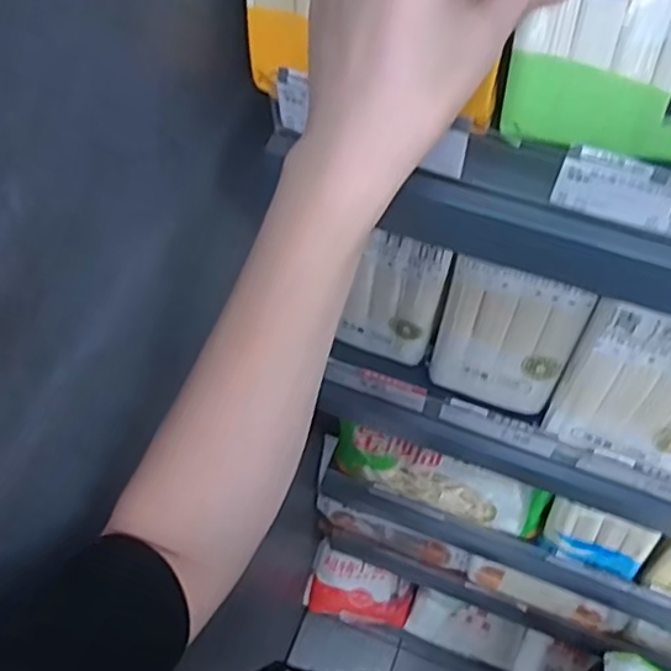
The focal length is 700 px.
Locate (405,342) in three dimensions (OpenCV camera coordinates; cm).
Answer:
(6.3, 0.7, 63.0)

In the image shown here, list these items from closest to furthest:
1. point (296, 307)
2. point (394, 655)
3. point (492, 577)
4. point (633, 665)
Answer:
point (296, 307)
point (633, 665)
point (492, 577)
point (394, 655)

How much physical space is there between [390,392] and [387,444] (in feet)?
0.71

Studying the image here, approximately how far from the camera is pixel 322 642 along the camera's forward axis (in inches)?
60.08

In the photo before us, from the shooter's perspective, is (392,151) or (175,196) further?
(175,196)

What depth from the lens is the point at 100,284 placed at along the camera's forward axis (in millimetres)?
341

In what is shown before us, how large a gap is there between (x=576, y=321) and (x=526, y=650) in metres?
1.02

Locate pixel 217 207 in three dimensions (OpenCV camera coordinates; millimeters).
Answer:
(-71, -77, 428)

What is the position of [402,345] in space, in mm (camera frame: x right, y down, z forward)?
(61, 10, 635)

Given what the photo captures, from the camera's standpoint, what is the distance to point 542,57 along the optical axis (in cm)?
35.1

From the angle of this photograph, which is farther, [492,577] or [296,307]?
[492,577]

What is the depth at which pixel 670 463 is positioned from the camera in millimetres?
560

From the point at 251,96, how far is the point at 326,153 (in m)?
0.14

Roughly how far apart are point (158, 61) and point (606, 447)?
0.45m

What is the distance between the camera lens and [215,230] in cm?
43.4

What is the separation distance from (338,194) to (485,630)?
1245 millimetres

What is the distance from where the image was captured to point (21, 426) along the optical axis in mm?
318

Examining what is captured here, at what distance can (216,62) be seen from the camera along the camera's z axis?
37.7 cm

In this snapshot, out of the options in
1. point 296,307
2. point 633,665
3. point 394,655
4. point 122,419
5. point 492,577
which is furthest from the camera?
point 394,655

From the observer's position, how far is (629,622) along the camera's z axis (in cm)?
102.3

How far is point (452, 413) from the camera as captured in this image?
61.0cm

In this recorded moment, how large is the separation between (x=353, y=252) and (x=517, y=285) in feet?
0.83
